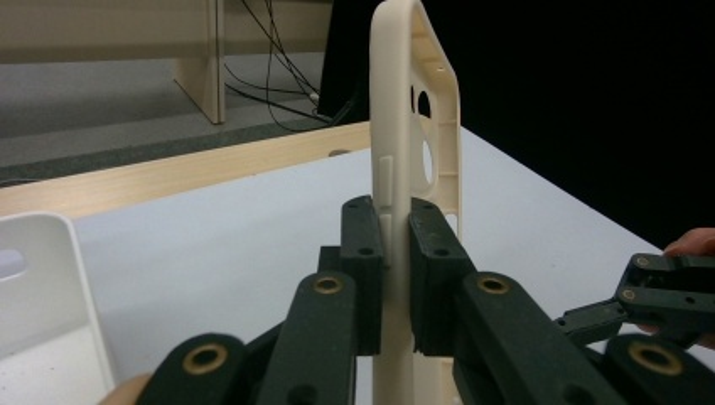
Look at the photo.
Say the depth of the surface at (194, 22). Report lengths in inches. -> Around 51.6 inches.
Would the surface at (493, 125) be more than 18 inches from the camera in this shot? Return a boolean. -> True
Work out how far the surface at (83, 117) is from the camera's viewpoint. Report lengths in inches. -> 61.0 inches from the camera.
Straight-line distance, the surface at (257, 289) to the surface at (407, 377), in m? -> About 0.238 metres, straight-line.
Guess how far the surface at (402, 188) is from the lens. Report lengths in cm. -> Estimated at 10.2 centimetres.
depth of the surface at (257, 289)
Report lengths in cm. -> Close to 31.1 centimetres.
